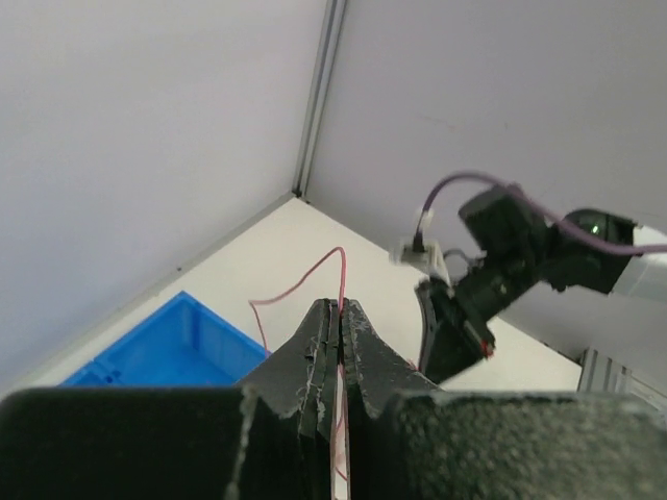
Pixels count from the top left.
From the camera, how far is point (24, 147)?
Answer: 48.1 centimeters
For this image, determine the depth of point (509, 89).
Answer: 73.6 centimeters
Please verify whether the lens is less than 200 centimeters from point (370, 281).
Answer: Yes
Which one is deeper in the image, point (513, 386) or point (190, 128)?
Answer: Point (513, 386)
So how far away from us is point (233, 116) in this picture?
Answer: 75.1 centimeters
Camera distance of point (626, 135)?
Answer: 67.9 centimeters
